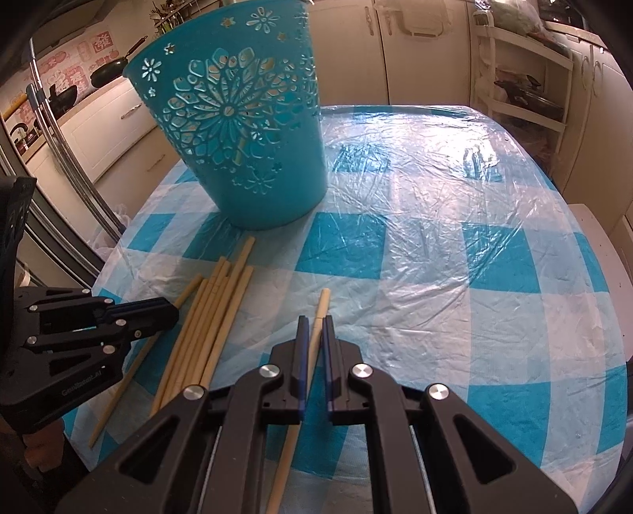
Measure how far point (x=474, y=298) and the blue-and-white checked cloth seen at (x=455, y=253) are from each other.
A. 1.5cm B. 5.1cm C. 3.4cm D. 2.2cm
C
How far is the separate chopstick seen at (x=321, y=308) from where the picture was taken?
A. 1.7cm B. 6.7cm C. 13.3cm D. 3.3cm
C
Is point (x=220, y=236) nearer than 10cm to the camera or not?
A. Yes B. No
B
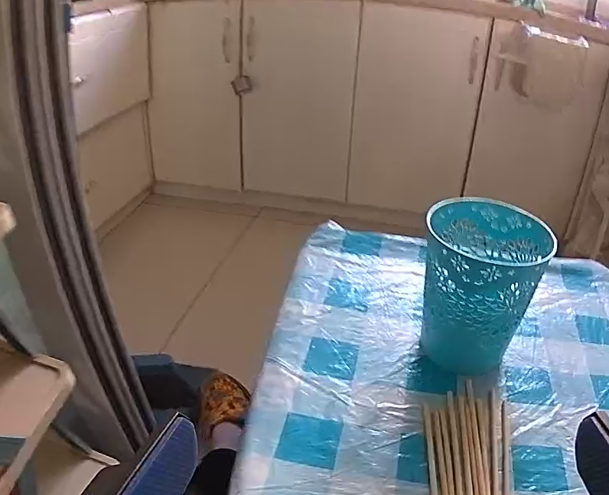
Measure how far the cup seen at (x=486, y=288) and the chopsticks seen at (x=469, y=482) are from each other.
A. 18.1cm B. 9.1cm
A
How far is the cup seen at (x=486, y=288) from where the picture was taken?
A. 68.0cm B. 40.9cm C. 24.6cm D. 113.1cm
B
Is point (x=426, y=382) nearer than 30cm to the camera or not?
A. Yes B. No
B
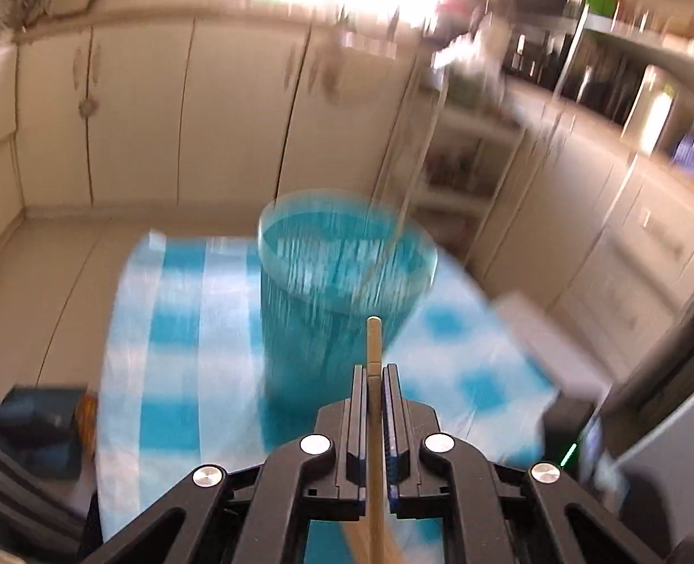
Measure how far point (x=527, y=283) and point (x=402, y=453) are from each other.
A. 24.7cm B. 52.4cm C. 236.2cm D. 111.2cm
D
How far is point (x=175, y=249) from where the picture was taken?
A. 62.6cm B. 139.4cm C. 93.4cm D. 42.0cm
D
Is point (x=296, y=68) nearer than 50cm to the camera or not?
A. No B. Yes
A
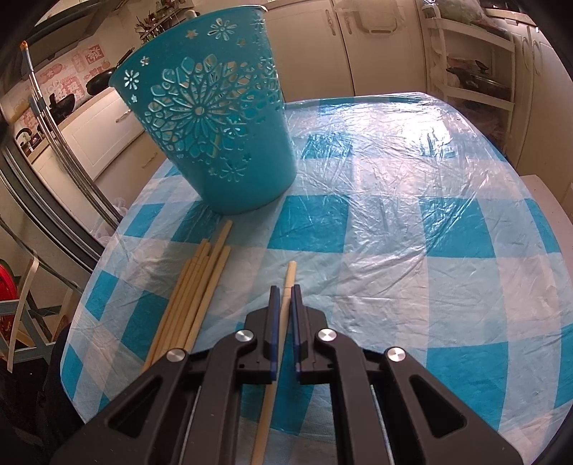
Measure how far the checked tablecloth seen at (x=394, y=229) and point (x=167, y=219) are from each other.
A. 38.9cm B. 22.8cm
B
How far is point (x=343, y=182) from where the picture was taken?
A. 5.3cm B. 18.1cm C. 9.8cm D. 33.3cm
B
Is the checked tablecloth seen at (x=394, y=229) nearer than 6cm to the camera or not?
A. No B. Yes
A
